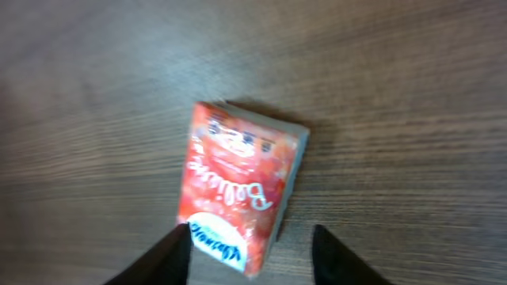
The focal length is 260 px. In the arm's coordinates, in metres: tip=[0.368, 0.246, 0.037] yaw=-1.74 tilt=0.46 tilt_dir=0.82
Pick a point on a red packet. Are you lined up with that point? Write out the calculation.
Red packet: at (245, 146)
Where the gripper would land: (267, 214)
Gap right in the image ≈ -0.009 m
Gap up in the image ≈ 0.030 m
Image right, in the arm's axes = (cos(yaw), sin(yaw)) = (cos(-1.74), sin(-1.74)) = (-0.168, -0.986)
Image up, in the arm's axes = (-sin(yaw), cos(yaw)) = (0.986, -0.168)
Move = gap right · image right + gap up · image up = -0.009 · (-0.168, -0.986) + 0.030 · (0.986, -0.168) = (0.031, 0.004) m
New position = tip + move = (0.368, 0.246) + (0.031, 0.004) = (0.399, 0.250) m
Distance to move = √(0.031² + 0.004²) = 0.031 m
Lined up (within 0.02 m)? 0.031 ≥ 0.02, so no
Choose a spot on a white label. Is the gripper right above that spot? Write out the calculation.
White label: at (217, 238)
Where the gripper would land: (267, 214)
Gap right in the image ≈ -0.025 m
Gap up in the image ≈ -0.016 m
Image right, in the arm's axes = (cos(yaw), sin(yaw)) = (cos(-1.74), sin(-1.74)) = (-0.168, -0.986)
Image up, in the arm's axes = (-sin(yaw), cos(yaw)) = (0.986, -0.168)
Move = gap right · image right + gap up · image up = -0.025 · (-0.168, -0.986) + (-0.016) · (0.986, -0.168) = (-0.012, 0.027) m
New position = tip + move = (0.368, 0.246) + (-0.012, 0.027) = (0.356, 0.273) m
Distance to move = √((-0.012)² + 0.027²) = 0.030 m
Lined up (within 0.02 m)? 0.030 ≥ 0.02, so no
